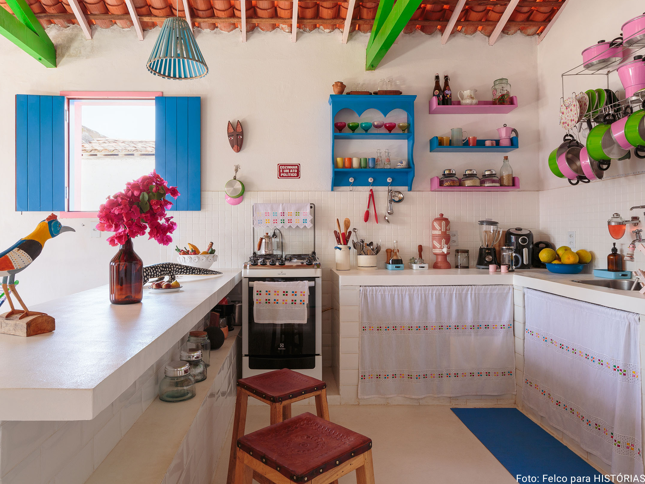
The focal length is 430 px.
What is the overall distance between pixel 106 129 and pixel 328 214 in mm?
2290

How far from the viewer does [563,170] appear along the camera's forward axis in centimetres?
317

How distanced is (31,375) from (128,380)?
19 cm

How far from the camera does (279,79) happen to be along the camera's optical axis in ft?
12.6

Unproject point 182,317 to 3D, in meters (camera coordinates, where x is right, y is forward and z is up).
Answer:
(-0.48, 1.47, -0.26)

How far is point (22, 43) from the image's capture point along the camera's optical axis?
3.27 meters

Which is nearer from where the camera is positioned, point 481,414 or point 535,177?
point 481,414

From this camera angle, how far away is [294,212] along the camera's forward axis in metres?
3.80

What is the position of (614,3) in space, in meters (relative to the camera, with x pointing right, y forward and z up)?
(2.03, 2.99, 1.66)

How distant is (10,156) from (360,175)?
3.09 meters

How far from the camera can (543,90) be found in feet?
12.7

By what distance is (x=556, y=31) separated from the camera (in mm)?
3663

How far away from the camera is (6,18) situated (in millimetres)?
3098

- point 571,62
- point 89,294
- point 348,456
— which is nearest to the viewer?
point 348,456

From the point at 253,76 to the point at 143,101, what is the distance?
103cm

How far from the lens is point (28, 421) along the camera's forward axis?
0.98 metres

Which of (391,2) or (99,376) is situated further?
(391,2)

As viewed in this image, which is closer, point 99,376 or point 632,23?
point 99,376

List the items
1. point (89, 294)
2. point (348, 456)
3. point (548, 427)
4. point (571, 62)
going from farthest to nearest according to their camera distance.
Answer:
point (571, 62), point (548, 427), point (89, 294), point (348, 456)

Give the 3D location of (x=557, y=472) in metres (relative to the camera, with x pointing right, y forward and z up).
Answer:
(1.24, 2.30, -1.21)

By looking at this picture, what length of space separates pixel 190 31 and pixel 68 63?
1.99 meters

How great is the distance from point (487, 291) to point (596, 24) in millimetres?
2125

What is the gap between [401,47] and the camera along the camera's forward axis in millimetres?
3905
